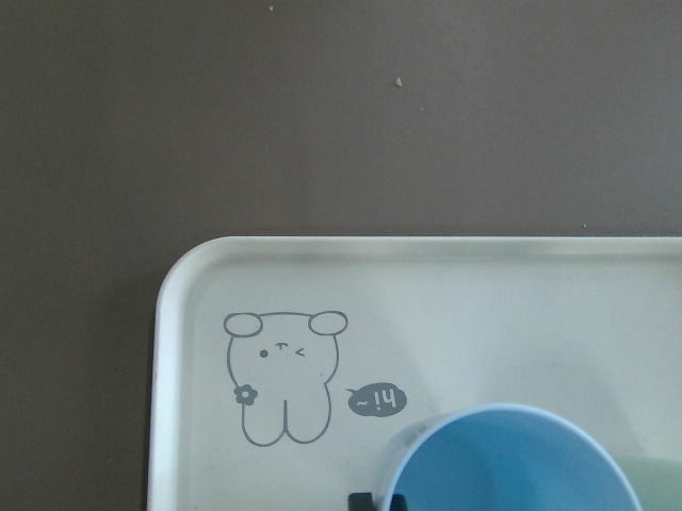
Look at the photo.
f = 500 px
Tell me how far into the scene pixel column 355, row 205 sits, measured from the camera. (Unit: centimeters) Maybe 25.7 centimeters.
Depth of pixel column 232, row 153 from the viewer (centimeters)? It's roughly 25.4 centimeters from the lens.
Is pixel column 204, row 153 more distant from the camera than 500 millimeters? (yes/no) No.
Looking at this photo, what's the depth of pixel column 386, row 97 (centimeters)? About 26.7 centimeters.
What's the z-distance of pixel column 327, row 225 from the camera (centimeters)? About 25.4 centimeters from the camera.
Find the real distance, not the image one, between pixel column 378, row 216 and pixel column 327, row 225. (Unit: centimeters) approx 2.7 centimeters
